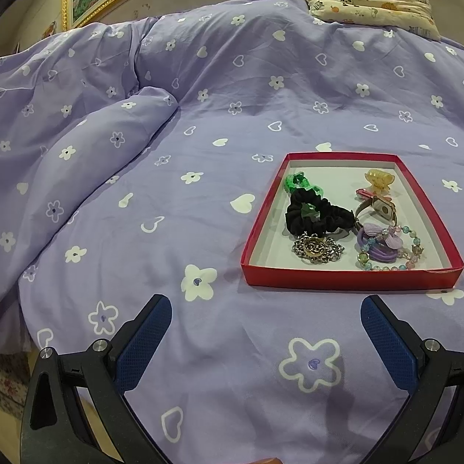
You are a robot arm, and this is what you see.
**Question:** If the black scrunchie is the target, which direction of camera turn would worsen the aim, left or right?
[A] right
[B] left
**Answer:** B

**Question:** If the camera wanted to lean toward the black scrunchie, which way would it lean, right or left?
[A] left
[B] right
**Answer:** B

